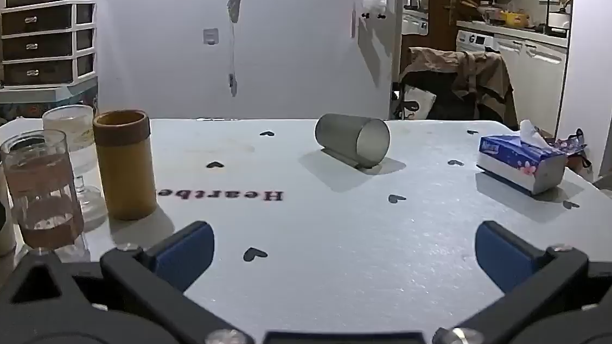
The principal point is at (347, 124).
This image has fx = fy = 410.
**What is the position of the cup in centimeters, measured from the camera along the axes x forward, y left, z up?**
(60.5, -0.4, -2.2)

